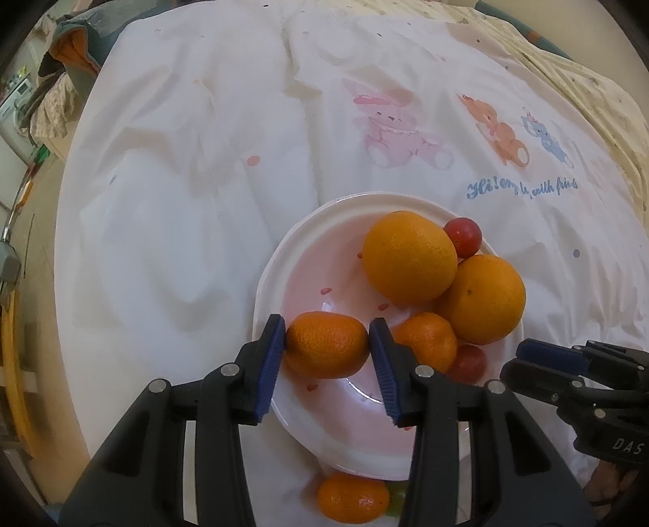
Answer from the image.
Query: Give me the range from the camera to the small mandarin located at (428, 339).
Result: 131 millimetres
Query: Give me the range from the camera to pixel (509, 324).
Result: 128 millimetres
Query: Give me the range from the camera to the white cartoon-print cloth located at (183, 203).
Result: 167 millimetres
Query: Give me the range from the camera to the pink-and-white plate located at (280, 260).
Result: 149 millimetres
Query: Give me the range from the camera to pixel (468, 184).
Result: 210 millimetres
